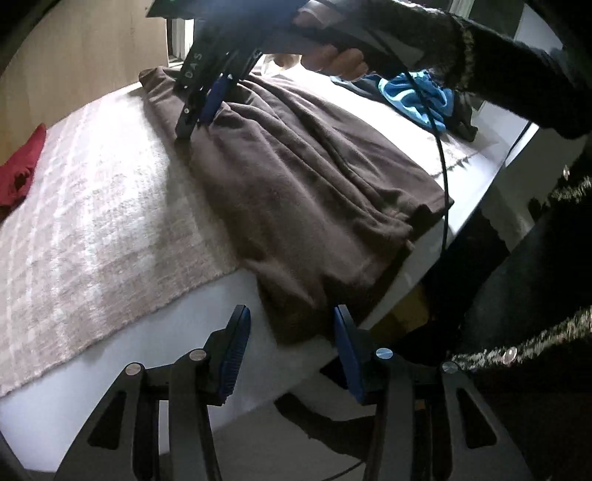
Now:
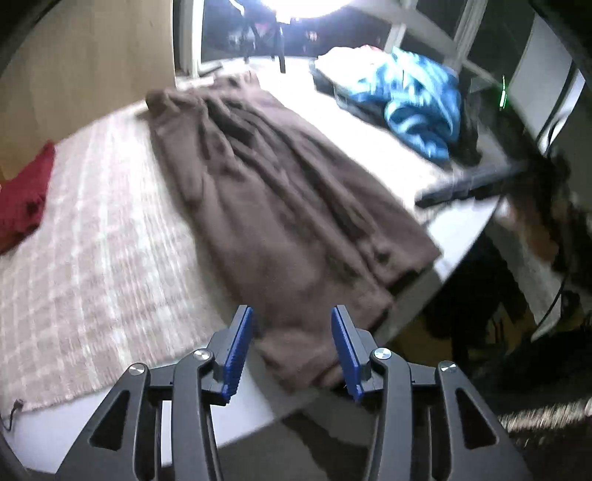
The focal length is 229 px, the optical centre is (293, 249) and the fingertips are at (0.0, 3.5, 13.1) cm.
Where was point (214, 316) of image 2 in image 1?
[205, 257]
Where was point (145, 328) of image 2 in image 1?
[124, 281]
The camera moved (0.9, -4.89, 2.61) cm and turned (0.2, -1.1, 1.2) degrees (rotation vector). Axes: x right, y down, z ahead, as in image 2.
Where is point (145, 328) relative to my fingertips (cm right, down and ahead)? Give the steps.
In image 1: (124, 281)
Lens distortion: too large to triangulate
Estimated depth ≈ 16.3 cm
Right of the camera ≈ -13.2 cm
Down from the camera ≈ 7.0 cm
From the fingertips = (right, down, depth) - fingertips = (-13.2, 7.0, 16.3) - (0.0, 3.5, 13.1) = (-13.2, 3.5, 3.2) cm
Would the fingertips close on that exact spot? no
